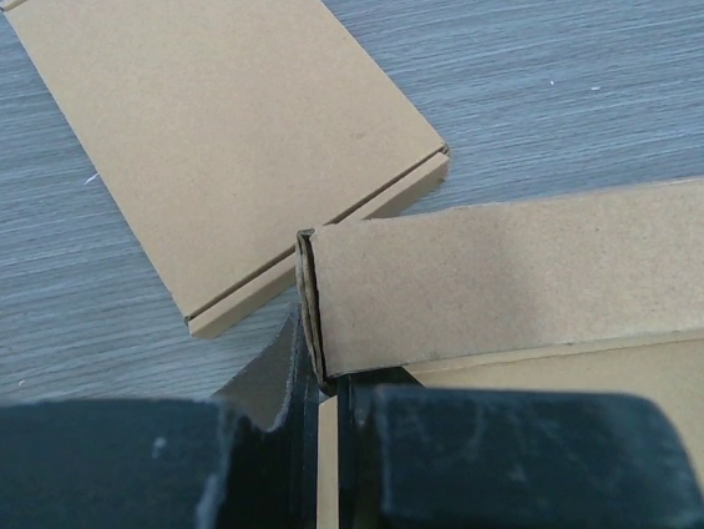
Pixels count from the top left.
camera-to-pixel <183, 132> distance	215mm
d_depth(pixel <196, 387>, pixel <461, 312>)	127mm
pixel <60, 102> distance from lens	222mm
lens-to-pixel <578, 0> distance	266mm
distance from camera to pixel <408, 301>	88mm
